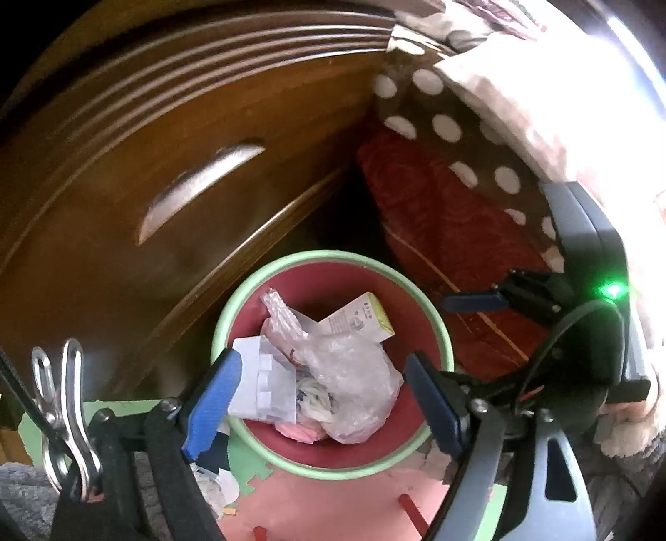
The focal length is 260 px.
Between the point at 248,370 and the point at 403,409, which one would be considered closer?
the point at 248,370

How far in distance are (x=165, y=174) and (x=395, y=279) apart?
0.249 meters

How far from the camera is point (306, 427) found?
0.276 m

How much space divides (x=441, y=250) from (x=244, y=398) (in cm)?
28.8

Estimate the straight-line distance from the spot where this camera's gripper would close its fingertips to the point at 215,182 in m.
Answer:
0.116

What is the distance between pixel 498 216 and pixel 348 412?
0.883 ft

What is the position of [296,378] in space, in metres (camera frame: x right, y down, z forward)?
(-0.031, 0.113, 0.285)

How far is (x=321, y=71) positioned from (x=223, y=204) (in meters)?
0.115

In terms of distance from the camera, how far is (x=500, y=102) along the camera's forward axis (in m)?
0.115

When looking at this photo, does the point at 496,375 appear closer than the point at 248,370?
No

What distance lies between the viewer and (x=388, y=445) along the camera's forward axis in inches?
9.22

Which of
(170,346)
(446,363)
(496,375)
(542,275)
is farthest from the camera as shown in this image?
(496,375)

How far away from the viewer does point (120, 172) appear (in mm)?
75

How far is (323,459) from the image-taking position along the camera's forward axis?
241 millimetres

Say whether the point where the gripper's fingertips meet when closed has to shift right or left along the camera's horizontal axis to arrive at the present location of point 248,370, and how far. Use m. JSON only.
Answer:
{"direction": "left", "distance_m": 0.067}

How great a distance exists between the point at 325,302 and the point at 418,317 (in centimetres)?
12.1

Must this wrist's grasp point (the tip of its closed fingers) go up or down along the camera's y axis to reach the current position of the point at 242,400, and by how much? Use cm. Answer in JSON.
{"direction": "down", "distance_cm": 7.0}

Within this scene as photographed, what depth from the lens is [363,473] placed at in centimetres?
19.4

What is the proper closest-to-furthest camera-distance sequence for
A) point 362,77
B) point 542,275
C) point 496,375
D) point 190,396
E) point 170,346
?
point 190,396 < point 542,275 < point 362,77 < point 170,346 < point 496,375

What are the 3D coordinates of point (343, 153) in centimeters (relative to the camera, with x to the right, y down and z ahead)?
(2.2, -14.1, 25.4)

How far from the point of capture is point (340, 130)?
0.701 feet

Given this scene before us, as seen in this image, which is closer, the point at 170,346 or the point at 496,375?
the point at 170,346

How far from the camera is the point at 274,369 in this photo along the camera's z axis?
243mm

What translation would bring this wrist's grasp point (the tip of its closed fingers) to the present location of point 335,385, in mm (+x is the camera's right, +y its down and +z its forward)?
(13, 75, 124)

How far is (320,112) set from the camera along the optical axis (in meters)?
0.168

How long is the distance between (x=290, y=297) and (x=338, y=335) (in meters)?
0.077

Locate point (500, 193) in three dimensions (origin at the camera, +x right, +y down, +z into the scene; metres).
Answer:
(0.176, -0.089, 0.198)
